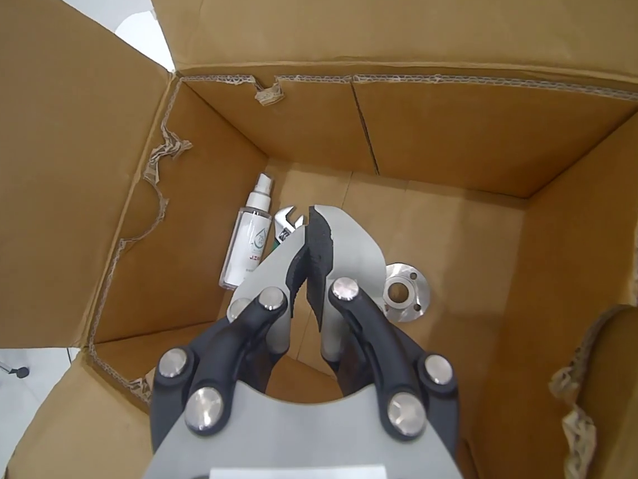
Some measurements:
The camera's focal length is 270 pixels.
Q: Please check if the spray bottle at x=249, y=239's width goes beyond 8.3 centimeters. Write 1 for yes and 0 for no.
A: 0
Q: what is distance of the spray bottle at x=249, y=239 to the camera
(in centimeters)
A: 29.0
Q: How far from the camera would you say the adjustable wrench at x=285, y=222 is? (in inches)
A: 12.0
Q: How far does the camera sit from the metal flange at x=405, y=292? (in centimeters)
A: 25.4
